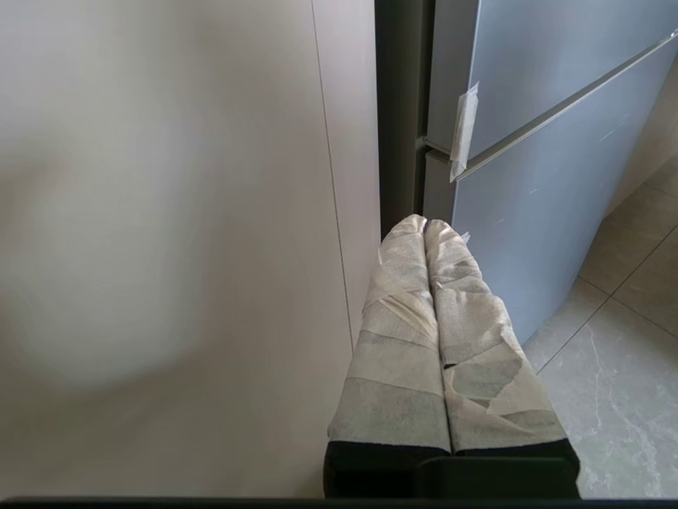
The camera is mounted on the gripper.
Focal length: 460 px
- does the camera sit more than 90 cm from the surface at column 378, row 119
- no
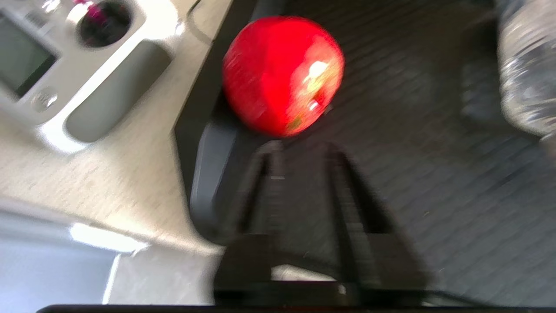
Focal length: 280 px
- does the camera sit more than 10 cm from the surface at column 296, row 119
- yes
